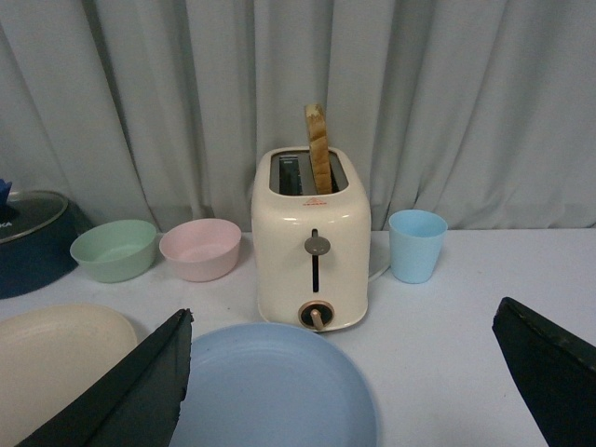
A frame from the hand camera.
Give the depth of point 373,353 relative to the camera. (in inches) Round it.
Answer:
It's roughly 16 in from the lens.
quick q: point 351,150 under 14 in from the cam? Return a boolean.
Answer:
false
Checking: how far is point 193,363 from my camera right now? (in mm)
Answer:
I'd say 389 mm.
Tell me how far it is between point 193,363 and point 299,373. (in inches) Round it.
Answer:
About 4 in, straight-line.
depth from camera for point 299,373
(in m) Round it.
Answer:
0.38 m or so.
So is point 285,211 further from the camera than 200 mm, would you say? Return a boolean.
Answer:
true
